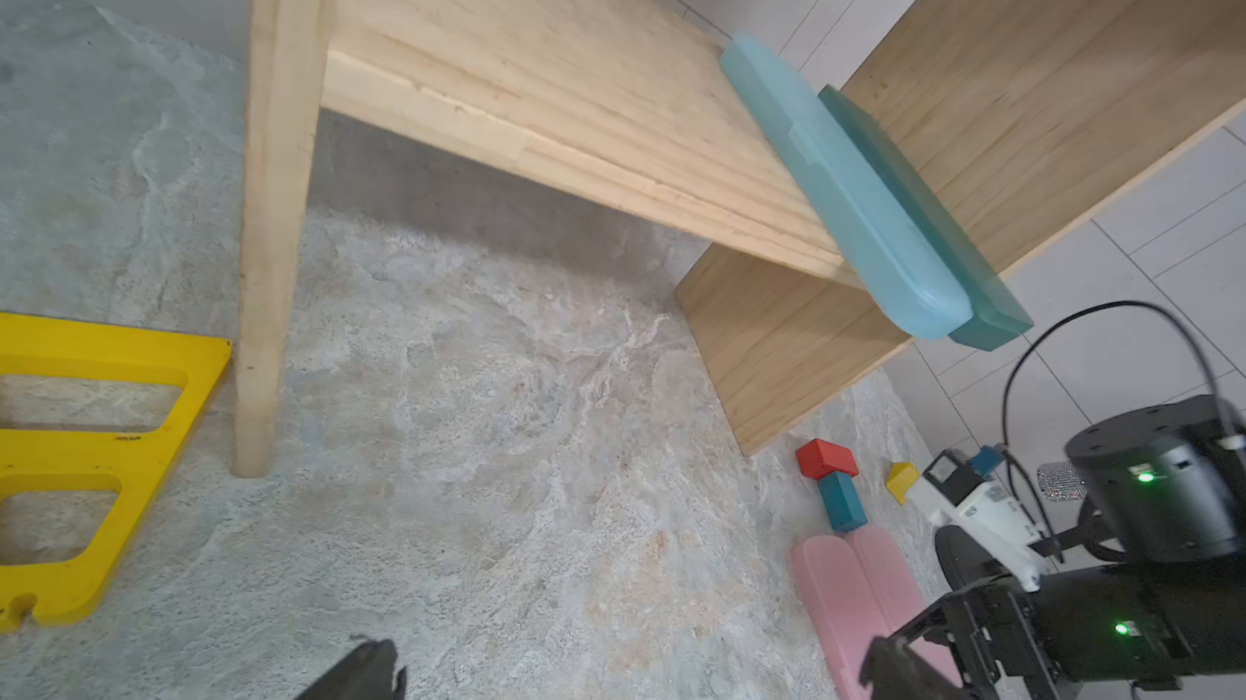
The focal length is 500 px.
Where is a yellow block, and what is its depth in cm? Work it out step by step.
Pixel: (115, 459)
Edges: (53, 624), (86, 323)
Apparent size = √((86 − 53)² + (624 − 323)²) = 303 px
Actual size ≈ 12.5 cm
Distance from the camera = focal length × actual size / apparent size = 500 × 12.5 / 303 = 20.6 cm
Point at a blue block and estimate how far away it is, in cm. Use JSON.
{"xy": [840, 493], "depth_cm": 49.3}
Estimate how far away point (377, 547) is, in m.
0.26
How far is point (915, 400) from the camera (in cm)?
80.0
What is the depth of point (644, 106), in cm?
20.5
